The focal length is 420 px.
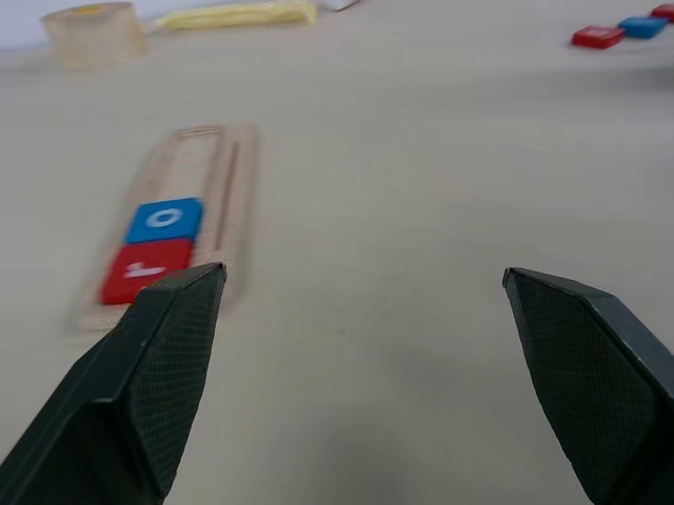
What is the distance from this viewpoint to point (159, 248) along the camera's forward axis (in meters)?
0.190

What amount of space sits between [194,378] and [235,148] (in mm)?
222

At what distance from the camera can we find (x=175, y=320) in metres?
0.071

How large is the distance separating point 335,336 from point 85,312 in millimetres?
108

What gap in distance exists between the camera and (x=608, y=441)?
65 mm

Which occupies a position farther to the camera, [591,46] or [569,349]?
[591,46]

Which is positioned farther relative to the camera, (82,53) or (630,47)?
(82,53)

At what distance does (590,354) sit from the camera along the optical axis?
7.0cm

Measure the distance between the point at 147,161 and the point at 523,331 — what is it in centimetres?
25.7

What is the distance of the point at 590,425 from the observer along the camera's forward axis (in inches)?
2.72

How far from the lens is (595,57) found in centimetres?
35.2

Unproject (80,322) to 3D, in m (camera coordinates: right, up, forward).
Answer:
(-0.106, -0.028, 0.170)

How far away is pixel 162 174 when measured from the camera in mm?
258

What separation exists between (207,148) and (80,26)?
12.45 inches

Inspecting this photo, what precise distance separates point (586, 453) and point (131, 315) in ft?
0.266

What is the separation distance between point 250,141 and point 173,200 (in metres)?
0.085

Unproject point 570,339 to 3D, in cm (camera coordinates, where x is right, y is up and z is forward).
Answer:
(4.3, -1.6, 7.5)

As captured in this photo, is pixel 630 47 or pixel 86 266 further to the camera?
pixel 630 47

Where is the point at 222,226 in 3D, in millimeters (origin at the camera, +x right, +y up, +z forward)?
(-58, 14, 211)

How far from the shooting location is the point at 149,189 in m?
0.245

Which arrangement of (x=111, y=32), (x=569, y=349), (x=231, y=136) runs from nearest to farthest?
(x=569, y=349) → (x=231, y=136) → (x=111, y=32)

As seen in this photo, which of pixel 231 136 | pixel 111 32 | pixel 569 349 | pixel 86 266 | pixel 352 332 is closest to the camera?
pixel 569 349

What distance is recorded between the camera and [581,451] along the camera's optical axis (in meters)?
0.071
